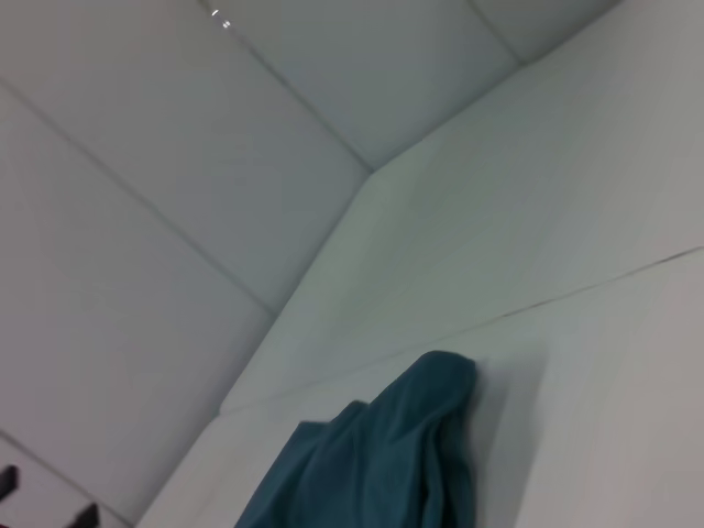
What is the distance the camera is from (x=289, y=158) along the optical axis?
1.213m

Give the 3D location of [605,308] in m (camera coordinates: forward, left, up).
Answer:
(0.455, -0.168, -0.028)

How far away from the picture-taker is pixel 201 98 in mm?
1128

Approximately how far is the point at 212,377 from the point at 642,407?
2.452 ft

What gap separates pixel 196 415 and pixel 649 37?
76.4 cm

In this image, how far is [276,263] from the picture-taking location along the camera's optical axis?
1.134m

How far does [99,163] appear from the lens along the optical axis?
0.994m

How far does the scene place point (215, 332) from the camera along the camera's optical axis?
3.379 ft

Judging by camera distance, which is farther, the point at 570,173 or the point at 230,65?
the point at 230,65

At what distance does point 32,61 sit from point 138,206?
0.249 m

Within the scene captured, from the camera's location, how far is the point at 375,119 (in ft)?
4.014

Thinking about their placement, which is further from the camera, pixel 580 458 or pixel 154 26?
pixel 154 26

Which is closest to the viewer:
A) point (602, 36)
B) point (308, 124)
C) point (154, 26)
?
point (602, 36)

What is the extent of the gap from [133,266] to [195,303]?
0.105 meters

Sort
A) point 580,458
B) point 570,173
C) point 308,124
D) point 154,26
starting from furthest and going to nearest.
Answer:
point 308,124
point 154,26
point 570,173
point 580,458

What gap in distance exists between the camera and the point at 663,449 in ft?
1.105

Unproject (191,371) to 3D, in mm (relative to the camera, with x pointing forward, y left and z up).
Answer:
(991, 246, -154)

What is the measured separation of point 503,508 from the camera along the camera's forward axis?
39.0 cm

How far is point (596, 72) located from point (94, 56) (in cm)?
72.8

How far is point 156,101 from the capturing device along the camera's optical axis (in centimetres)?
107.4

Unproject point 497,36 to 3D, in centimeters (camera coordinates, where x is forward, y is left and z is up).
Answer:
(101.4, -21.1, 34.8)

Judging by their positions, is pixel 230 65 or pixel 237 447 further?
pixel 230 65

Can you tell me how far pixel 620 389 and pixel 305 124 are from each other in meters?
0.962
